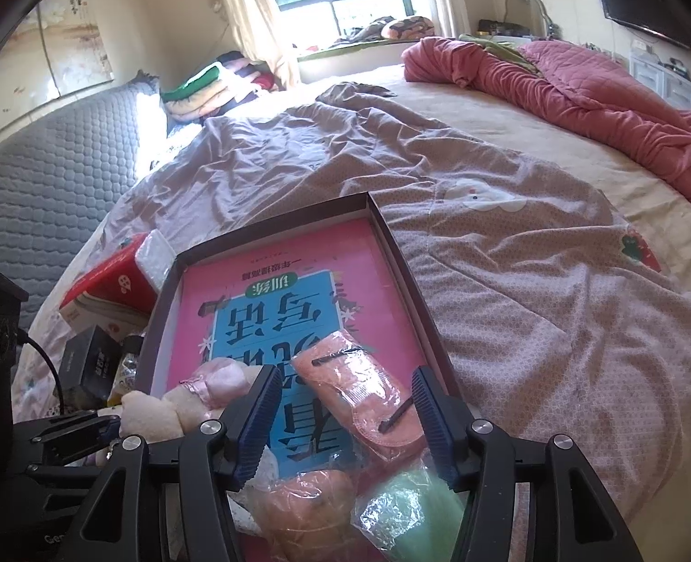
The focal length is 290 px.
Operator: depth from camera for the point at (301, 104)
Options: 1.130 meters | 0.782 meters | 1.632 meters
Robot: 0.782 meters
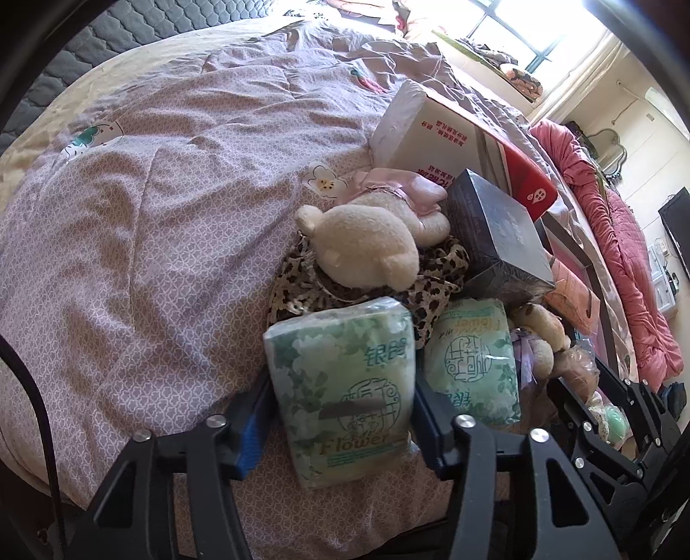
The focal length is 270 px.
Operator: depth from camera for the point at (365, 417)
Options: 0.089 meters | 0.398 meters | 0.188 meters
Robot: 0.089 meters
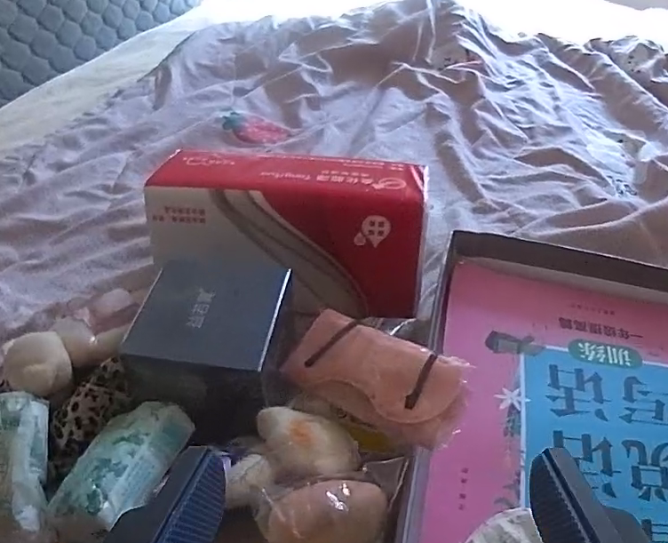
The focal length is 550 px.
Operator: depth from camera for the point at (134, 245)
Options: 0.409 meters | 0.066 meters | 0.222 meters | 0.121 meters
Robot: 0.409 meters
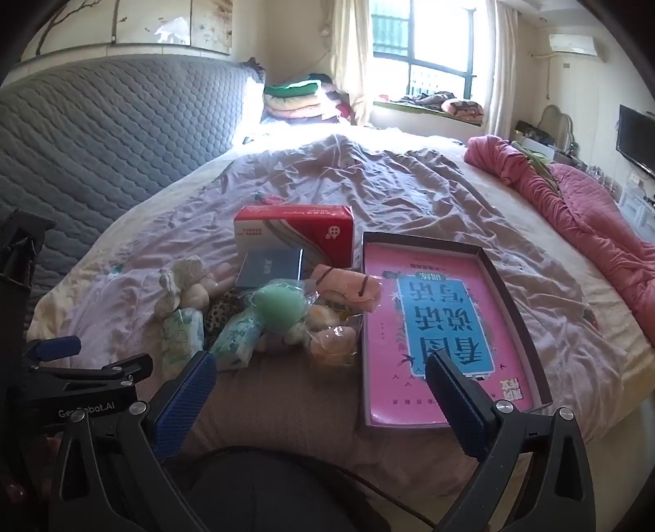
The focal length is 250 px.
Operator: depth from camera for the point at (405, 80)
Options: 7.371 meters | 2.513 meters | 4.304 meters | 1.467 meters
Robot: 2.513 meters
